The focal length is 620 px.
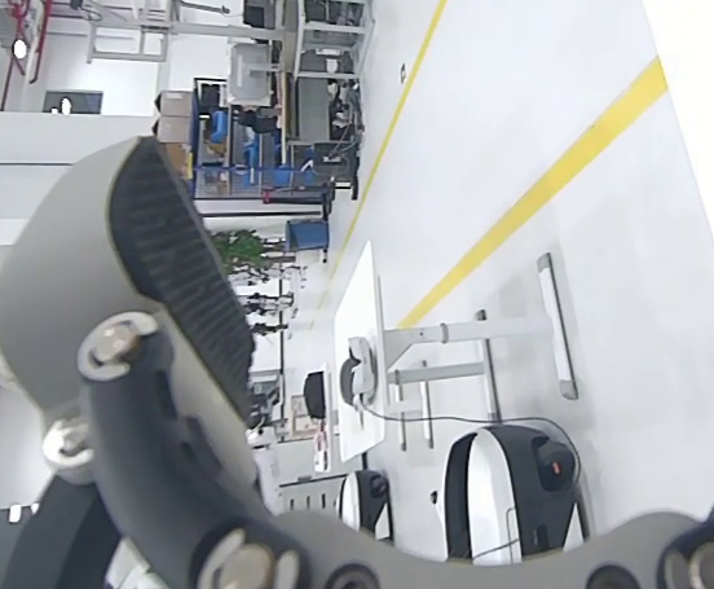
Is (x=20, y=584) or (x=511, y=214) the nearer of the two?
(x=20, y=584)

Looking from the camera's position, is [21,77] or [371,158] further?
[21,77]

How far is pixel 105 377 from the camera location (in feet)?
0.275

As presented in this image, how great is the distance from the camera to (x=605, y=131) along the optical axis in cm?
165.0

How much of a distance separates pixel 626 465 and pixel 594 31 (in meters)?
1.255

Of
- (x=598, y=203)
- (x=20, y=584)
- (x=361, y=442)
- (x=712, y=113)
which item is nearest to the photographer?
(x=20, y=584)

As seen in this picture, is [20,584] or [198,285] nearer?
[20,584]

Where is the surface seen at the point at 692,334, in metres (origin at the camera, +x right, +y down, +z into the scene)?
(0.786, 0.111, 1.391)

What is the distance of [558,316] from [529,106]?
75.4cm

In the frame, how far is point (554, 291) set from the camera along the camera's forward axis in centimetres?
204.9

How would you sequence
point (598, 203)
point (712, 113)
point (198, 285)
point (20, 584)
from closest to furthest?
point (20, 584) → point (198, 285) → point (712, 113) → point (598, 203)

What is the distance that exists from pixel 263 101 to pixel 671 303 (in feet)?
14.396

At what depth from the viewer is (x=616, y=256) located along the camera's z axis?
1.670 m

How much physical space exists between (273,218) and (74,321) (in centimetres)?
664.1

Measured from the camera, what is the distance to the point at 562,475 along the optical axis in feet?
6.305

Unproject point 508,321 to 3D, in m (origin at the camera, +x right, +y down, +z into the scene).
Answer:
(0.557, 0.108, 2.305)

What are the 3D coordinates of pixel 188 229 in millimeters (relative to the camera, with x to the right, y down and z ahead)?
(-29, -11, 114)

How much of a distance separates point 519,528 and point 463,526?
27.9cm

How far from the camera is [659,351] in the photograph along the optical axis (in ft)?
5.015

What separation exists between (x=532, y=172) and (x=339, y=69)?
10.928 ft

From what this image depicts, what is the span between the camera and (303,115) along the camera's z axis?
511.6 cm

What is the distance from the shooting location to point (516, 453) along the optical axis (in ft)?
6.319

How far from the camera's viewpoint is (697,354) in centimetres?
138.2
